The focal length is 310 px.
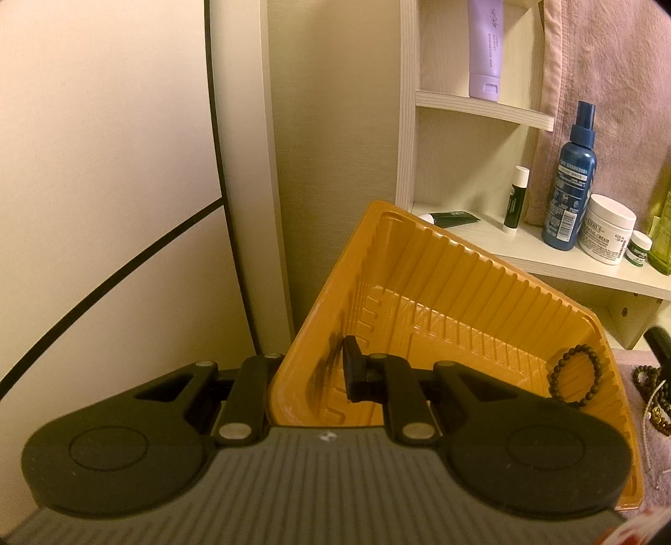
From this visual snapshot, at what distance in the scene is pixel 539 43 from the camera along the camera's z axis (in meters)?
0.22

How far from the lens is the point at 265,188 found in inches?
16.22

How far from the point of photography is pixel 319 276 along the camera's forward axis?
1.661 ft

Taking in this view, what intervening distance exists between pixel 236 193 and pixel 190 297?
162 millimetres

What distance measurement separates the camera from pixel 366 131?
0.36m

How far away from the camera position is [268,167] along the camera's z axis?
0.39m

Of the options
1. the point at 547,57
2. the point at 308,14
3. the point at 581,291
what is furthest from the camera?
the point at 581,291

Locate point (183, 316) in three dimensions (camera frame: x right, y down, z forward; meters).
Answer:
(-0.190, 0.071, 0.374)

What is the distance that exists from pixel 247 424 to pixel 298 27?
1.337ft

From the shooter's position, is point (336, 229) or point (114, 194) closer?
point (114, 194)

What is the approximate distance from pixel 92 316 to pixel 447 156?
1.405 feet

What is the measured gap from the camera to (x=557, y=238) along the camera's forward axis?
0.907ft

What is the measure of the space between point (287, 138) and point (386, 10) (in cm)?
21.5

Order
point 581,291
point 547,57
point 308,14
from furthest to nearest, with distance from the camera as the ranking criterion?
point 581,291 → point 308,14 → point 547,57

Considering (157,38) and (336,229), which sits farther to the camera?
(336,229)

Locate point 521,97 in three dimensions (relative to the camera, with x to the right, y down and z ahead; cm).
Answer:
(21.9, -18.7, 26.6)

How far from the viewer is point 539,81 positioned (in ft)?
0.80

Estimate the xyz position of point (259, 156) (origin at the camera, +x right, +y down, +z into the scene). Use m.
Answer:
(-0.090, -0.141, 0.388)

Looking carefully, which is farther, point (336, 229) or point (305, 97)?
point (336, 229)

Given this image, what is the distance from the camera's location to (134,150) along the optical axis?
26.3 cm

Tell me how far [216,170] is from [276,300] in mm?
236

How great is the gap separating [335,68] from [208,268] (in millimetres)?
314

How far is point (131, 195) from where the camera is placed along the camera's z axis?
0.893ft
